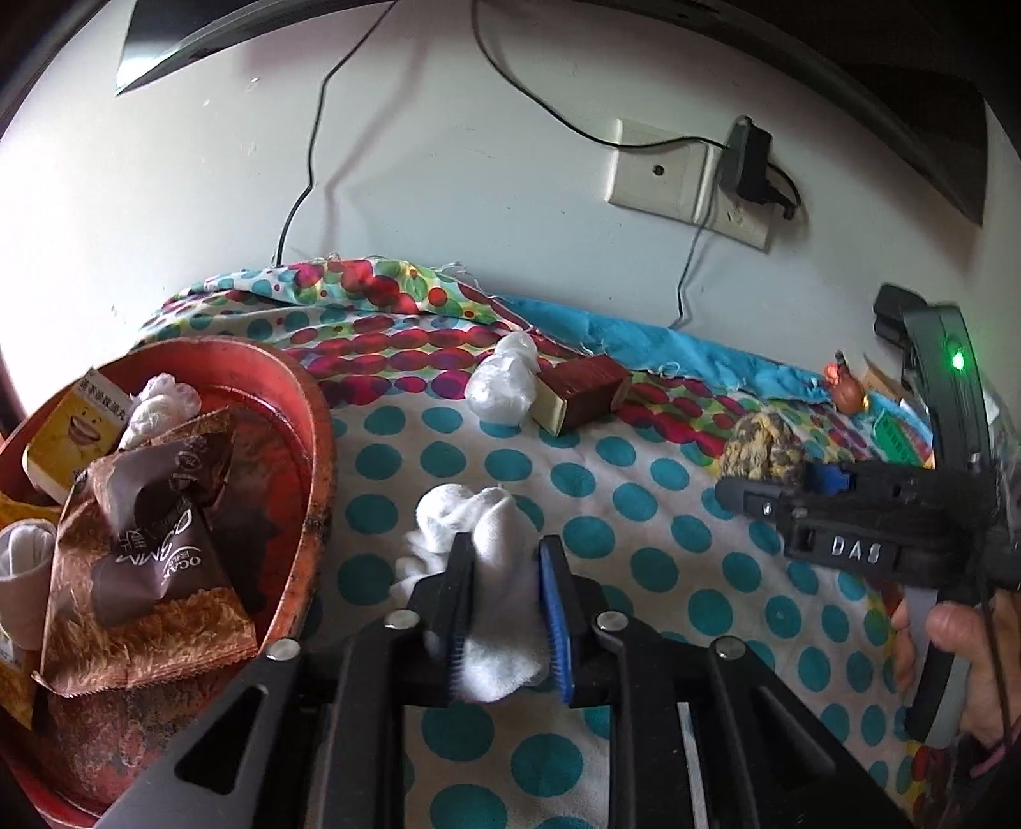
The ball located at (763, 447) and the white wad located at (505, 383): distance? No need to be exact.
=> Just about 14cm.
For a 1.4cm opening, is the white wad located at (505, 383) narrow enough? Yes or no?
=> No
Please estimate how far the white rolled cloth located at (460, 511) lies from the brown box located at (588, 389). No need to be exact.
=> Best guess: 12cm.
